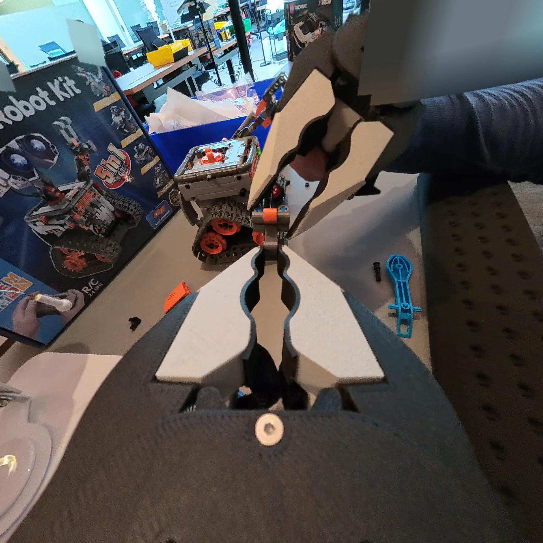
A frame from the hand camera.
depth order the surface at <244, 52> vs the surface at <111, 291> - farther: surface at <244, 52>
depth order the surface at <158, 363> vs the surface at <303, 52> - farther: surface at <303, 52>
depth order the surface at <289, 355> vs the surface at <46, 17> - farther: surface at <46, 17>
the surface at <66, 443> depth estimate (meters): 0.216
range the surface at <303, 52> to the surface at <158, 363> (meters): 0.200
